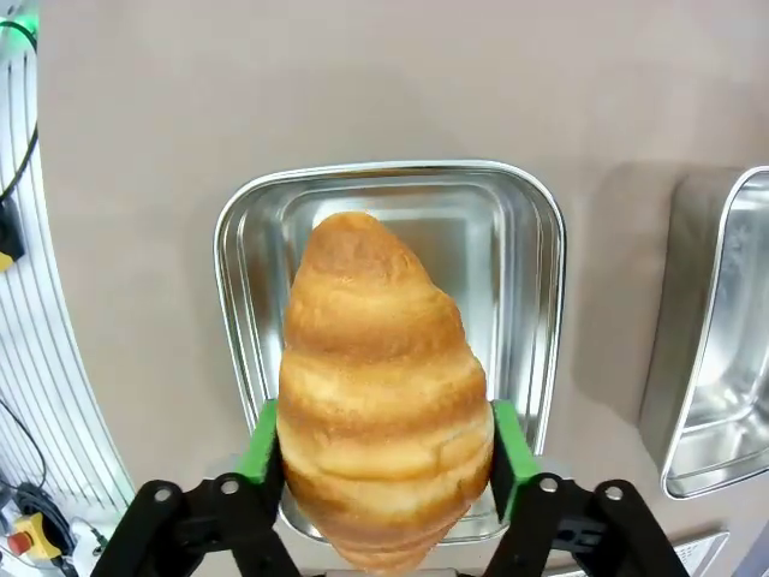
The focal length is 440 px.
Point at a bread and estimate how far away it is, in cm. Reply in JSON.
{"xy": [386, 423], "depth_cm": 9.7}
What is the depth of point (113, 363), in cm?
24.1
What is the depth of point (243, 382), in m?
0.170
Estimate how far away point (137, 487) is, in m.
0.280
